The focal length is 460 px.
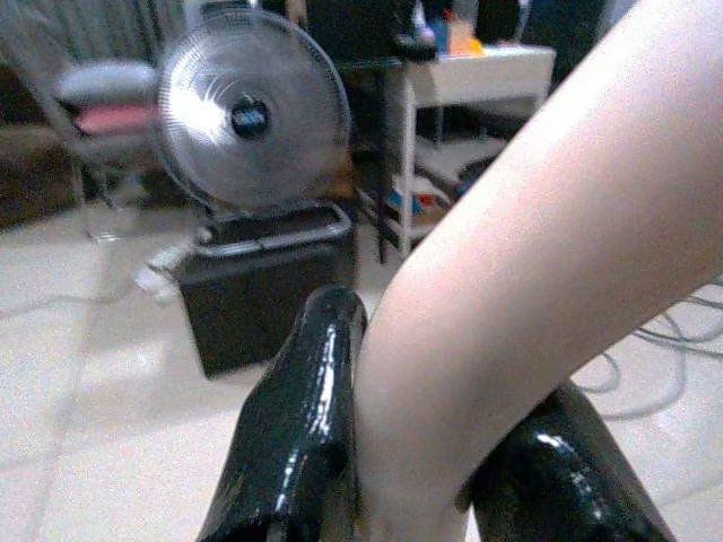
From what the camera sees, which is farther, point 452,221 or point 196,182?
point 196,182

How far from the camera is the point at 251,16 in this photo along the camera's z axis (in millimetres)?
940

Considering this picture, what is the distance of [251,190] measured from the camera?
39.85 inches

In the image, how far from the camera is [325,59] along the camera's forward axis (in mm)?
979

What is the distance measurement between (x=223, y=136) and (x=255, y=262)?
0.912 feet

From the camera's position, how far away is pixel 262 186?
1014 mm

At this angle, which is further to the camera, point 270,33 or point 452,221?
point 270,33

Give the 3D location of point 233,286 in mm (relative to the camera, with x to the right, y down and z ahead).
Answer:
(-279, 42, 1000)

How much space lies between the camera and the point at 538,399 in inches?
2.35

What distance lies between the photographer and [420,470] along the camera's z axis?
0.061 m

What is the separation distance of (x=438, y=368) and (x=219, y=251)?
3.329ft

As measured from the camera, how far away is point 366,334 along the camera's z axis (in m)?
0.066

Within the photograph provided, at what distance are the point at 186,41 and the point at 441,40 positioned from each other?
0.674m

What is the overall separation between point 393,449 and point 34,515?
1.078 metres

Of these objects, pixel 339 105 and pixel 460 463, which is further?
pixel 339 105

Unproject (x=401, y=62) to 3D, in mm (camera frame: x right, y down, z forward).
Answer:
(105, -531, 1188)

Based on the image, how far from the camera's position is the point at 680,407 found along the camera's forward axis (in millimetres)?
1001

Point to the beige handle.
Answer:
[531,316]
